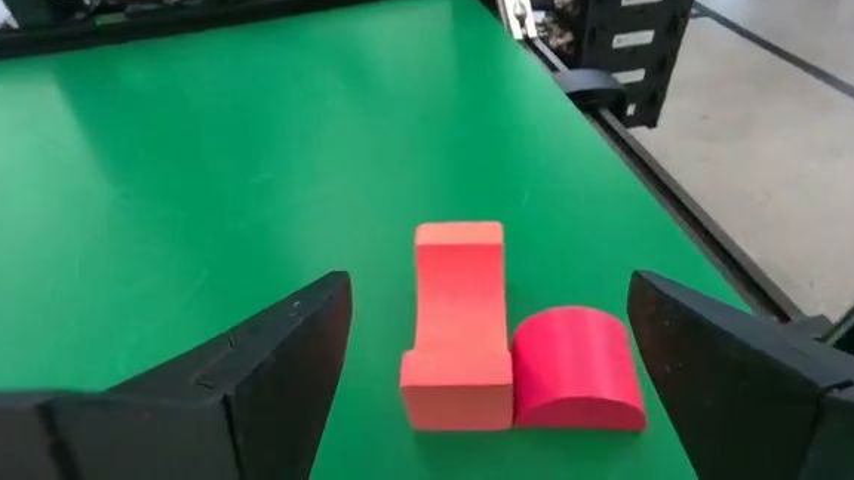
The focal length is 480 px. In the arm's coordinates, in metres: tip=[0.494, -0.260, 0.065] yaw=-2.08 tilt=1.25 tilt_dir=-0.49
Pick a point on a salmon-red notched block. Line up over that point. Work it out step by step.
Salmon-red notched block: at (458, 325)
Going straight down, the gripper lands at: (489, 378)
Offset right in the image ≈ -0.008 m
Offset up in the image ≈ 0.020 m
Image right, in the arm's axes = (cos(yaw), sin(yaw)) = (cos(-2.08), sin(-2.08)) = (-0.487, -0.873)
Image up, in the arm's axes = (-sin(yaw), cos(yaw)) = (0.873, -0.487)
Move = offset right · image right + offset up · image up = -0.008 · (-0.487, -0.873) + 0.020 · (0.873, -0.487) = (0.021, -0.003) m
Target = tip + move = (0.494, -0.260) + (0.021, -0.003) = (0.515, -0.263) m
Distance to move = √(0.021² + (-0.003)²) = 0.021 m
Lined up to begin with (within 0.02 m)? 0.021 ≥ 0.02, so no
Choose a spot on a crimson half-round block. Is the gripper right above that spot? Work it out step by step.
Crimson half-round block: at (576, 372)
Going straight down, the gripper lands at: (489, 378)
Offset right in the image ≈ 0.024 m
Offset up in the image ≈ 0.004 m
Image right, in the arm's axes = (cos(yaw), sin(yaw)) = (cos(-2.08), sin(-2.08)) = (-0.487, -0.873)
Image up, in the arm's axes = (-sin(yaw), cos(yaw)) = (0.873, -0.487)
Move = offset right · image right + offset up · image up = 0.024 · (-0.487, -0.873) + 0.004 · (0.873, -0.487) = (-0.008, -0.023) m
Target = tip + move = (0.494, -0.260) + (-0.008, -0.023) = (0.486, -0.283) m
Distance to move = √((-0.008)² + (-0.023)²) = 0.024 m
Lined up (within 0.02 m)? 0.024 ≥ 0.02, so no
